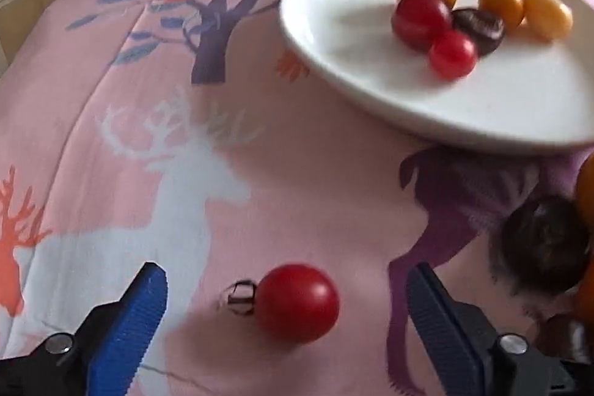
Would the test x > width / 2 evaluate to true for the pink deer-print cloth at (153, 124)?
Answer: no
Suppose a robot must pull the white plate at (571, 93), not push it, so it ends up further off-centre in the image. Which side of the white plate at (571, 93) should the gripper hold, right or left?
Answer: right
